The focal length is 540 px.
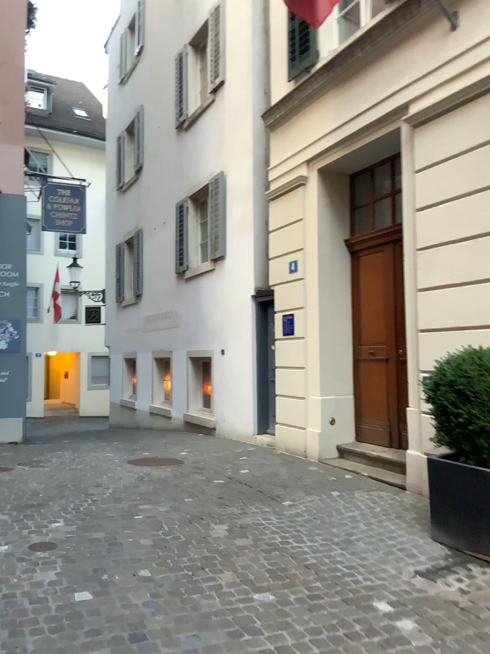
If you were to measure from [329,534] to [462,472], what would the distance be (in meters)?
1.07

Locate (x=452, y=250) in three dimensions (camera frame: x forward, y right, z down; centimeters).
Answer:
(476, 182, -61)

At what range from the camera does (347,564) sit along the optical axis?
137 inches

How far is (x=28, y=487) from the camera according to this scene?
497cm

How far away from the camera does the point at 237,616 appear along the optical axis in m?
2.73

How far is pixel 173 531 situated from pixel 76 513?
0.83 meters

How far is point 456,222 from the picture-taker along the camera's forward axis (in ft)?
15.4

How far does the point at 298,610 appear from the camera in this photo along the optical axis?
9.28 ft

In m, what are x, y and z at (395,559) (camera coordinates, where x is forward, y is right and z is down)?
(3.59, 1.00, 1.58)

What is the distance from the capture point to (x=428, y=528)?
163 inches

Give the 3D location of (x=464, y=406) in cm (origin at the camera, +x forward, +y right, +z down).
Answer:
(371, 150, 59)

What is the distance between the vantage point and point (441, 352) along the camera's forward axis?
4.82m

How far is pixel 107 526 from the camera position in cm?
394

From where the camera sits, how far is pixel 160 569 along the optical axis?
127 inches
